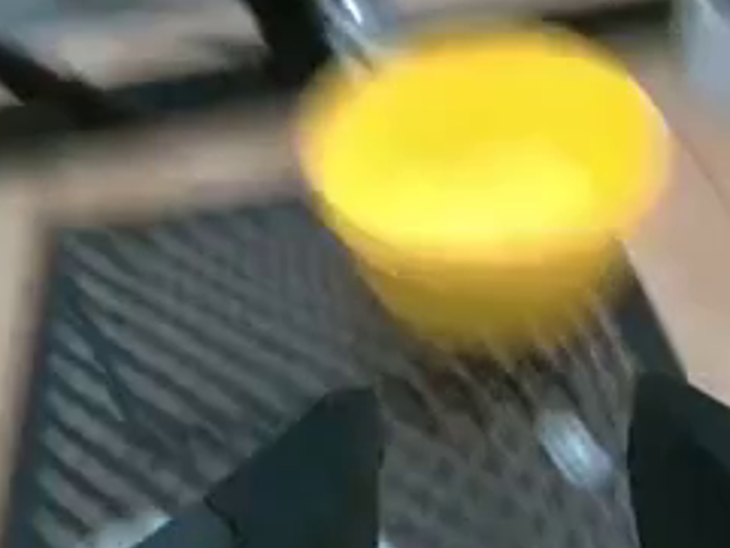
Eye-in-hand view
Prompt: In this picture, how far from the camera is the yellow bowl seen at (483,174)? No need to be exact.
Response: 32 centimetres

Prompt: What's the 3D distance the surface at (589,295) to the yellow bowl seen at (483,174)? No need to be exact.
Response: 6 centimetres

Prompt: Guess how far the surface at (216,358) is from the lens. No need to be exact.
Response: 55 centimetres

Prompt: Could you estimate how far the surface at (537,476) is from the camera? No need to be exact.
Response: 30 centimetres

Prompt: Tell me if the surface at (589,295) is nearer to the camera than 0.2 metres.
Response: No

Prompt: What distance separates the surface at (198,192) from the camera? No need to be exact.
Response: 66 centimetres

